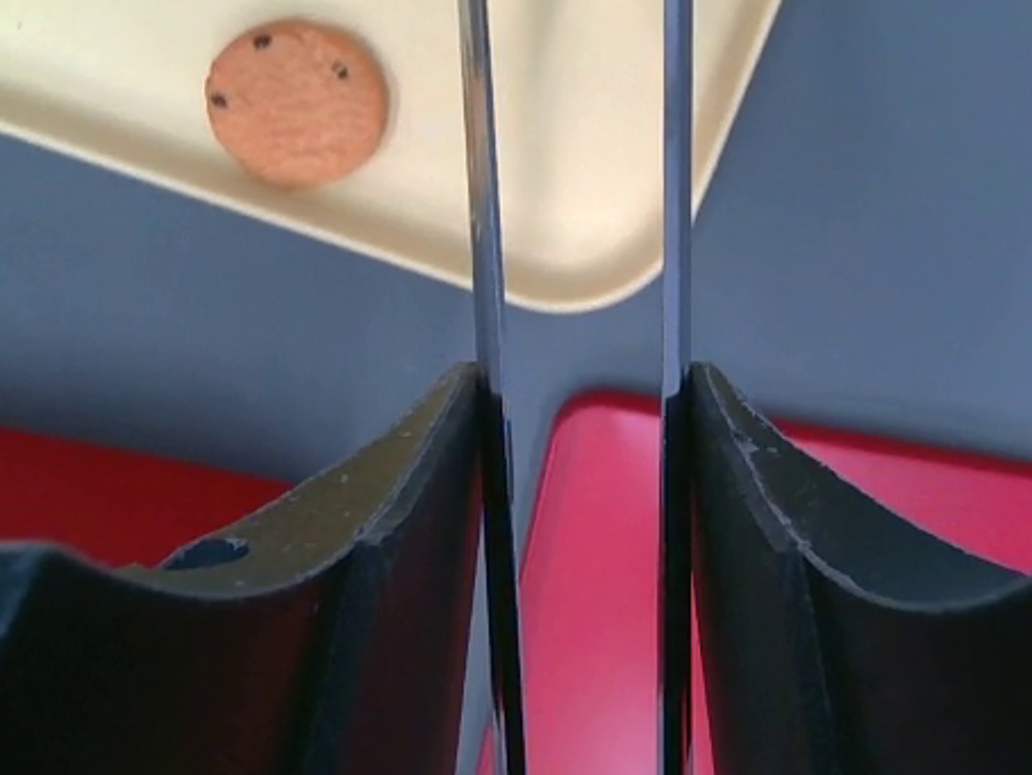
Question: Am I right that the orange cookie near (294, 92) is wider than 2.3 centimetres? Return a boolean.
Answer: True

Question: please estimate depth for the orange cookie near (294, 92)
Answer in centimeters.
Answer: 21.7 centimetres

